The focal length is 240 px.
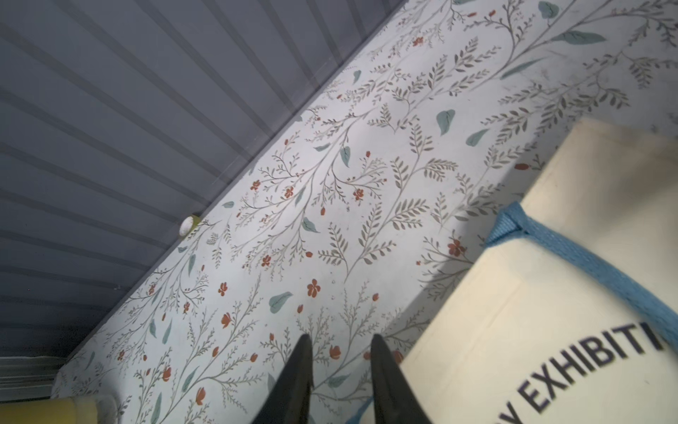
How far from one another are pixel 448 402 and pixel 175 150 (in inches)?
17.12

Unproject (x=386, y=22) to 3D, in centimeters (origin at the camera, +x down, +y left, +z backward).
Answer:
(-27.9, -7.5, -37.6)

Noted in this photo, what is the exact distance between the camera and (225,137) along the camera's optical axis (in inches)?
15.39

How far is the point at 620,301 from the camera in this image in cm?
14.1

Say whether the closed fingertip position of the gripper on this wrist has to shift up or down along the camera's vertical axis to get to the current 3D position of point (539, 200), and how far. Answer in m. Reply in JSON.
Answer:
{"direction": "up", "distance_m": 0.057}

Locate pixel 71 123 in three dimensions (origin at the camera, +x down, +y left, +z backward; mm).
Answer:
(-99, 326, -289)

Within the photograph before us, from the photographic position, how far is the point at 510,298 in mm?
162

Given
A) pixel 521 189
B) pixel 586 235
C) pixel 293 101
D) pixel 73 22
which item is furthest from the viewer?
pixel 293 101

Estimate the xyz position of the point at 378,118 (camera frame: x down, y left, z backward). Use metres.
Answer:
(-0.109, -0.049, -0.301)

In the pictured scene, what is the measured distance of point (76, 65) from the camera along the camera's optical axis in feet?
0.87

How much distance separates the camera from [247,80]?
359mm

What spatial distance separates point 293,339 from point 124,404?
28.0 cm

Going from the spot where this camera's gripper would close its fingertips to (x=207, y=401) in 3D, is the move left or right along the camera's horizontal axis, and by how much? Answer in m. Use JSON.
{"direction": "left", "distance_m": 0.143}

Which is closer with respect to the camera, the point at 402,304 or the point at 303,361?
the point at 303,361

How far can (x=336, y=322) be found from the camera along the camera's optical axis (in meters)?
0.22

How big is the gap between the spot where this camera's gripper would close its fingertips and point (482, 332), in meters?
0.12

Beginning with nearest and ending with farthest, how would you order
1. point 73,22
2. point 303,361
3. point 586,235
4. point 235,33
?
point 303,361, point 586,235, point 73,22, point 235,33

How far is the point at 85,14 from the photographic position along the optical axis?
24.8 centimetres

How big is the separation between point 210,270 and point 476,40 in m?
0.44

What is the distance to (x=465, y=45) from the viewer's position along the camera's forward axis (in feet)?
0.92

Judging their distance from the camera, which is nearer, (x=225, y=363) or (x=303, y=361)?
(x=303, y=361)

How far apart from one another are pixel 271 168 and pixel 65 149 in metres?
0.25

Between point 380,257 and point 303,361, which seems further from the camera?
point 380,257

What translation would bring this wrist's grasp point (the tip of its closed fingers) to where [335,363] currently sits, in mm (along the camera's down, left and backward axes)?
(75, 4, -114)

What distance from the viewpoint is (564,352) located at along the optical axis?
143 mm

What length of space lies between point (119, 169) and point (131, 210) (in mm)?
71

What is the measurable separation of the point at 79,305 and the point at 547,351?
646 millimetres
